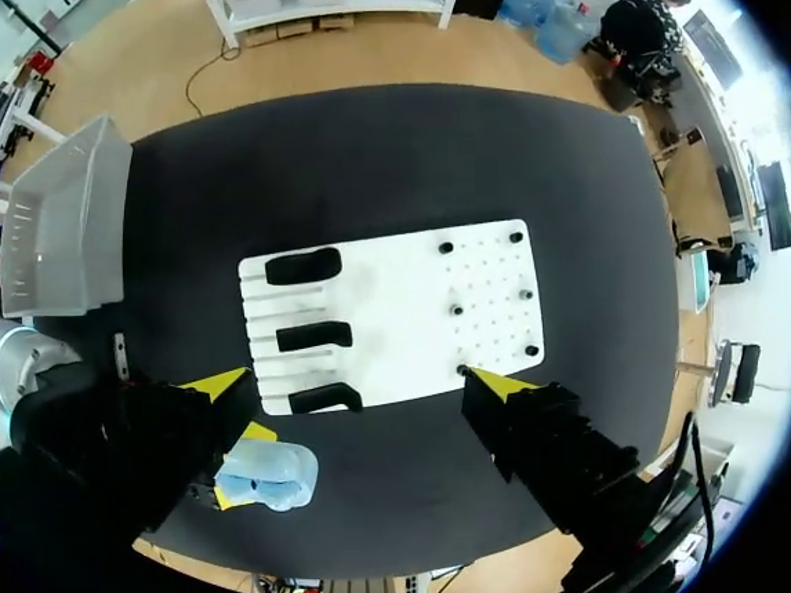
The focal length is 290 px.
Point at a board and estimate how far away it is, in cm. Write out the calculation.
Position in the image: (401, 301)
Endpoints: (382, 238), (404, 401)
Apparent size = √((404 − 382)² + (401 − 238)²) = 164 px
Real size ≈ 15.8 cm
Depth = focal length × real size ÷ apparent size = 290 × 15.8 ÷ 164 = 27.9 cm
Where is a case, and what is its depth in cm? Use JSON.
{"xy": [269, 477], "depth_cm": 8.8}
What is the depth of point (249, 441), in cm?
9.9
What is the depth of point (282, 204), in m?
0.281
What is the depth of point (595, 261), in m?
0.286
